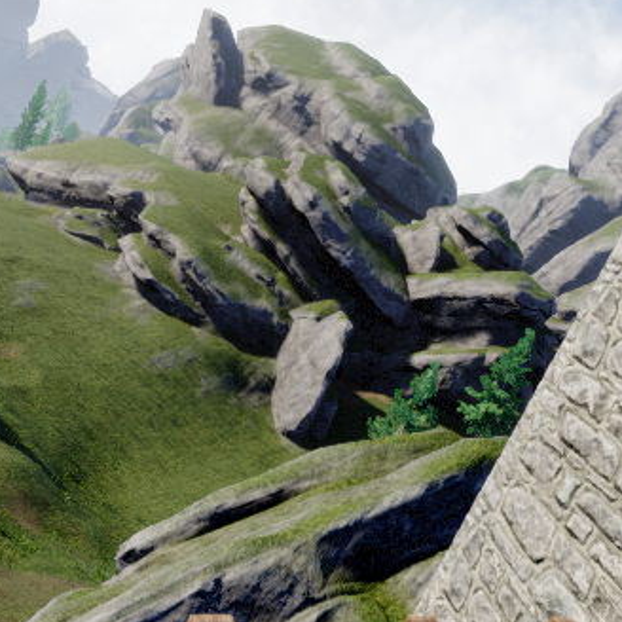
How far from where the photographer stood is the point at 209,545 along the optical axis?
39.4 feet

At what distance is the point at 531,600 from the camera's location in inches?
277

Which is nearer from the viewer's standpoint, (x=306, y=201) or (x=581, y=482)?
(x=581, y=482)

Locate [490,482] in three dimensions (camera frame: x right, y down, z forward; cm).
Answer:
(250, 233, 823)

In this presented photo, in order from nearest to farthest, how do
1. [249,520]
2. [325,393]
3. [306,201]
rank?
[249,520]
[325,393]
[306,201]

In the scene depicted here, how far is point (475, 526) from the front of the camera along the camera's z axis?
8.16 metres

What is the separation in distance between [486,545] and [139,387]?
35.2 m

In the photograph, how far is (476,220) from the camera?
55483 millimetres

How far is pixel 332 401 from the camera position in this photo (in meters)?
44.1

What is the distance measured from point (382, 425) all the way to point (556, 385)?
2328 cm

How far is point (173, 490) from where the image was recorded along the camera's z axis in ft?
115

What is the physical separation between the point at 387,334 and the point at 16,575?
3605 centimetres

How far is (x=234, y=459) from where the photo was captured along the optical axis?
39.7m

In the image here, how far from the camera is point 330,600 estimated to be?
10.2m

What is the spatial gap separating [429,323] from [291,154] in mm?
35780

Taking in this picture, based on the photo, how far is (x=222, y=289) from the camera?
158ft

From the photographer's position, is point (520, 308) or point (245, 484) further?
point (520, 308)

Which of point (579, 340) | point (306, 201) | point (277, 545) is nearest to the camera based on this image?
point (579, 340)

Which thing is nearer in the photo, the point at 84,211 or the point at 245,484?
the point at 245,484

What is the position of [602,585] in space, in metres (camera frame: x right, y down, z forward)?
(3.14, 2.93, 6.31)

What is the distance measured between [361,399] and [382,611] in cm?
3806

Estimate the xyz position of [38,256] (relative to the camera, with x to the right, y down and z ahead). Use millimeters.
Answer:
(-19063, -4177, 47724)

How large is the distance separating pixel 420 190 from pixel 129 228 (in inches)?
1343
